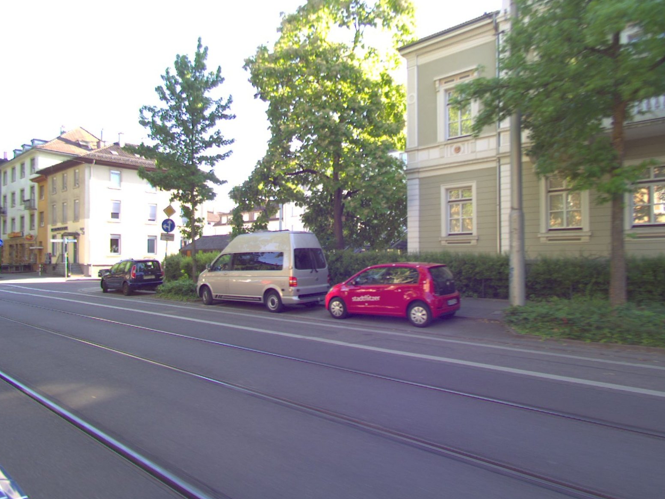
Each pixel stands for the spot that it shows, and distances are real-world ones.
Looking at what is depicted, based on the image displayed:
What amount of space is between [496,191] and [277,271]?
8439 millimetres

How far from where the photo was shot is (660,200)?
12471 mm

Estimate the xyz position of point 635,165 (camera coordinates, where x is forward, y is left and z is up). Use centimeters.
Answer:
(812, -567, 152)

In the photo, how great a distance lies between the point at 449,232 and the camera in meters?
16.7

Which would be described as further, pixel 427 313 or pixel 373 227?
pixel 373 227

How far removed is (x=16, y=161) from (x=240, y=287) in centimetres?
5202

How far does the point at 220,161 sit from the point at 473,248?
423 inches

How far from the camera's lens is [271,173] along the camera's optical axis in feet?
59.2

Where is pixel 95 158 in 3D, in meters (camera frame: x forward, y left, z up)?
(36.60, 20.64, 7.72)

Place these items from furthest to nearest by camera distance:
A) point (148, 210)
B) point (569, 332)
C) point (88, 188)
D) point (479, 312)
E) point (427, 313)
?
point (148, 210) > point (88, 188) > point (479, 312) > point (427, 313) > point (569, 332)

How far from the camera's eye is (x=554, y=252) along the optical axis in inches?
552

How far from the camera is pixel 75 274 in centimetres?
3573

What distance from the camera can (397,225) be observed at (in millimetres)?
21889

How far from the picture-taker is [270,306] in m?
12.8

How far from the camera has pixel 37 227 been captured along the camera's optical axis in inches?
1811

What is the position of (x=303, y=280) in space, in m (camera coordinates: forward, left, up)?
(12.50, 0.84, -0.90)

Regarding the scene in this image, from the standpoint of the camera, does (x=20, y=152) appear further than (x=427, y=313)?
Yes

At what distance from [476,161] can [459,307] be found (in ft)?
24.3

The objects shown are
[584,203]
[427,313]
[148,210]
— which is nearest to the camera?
[427,313]

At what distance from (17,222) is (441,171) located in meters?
54.6

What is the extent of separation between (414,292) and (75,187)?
37406mm

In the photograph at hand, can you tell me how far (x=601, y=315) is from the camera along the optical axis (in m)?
8.12

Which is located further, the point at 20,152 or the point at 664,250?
the point at 20,152
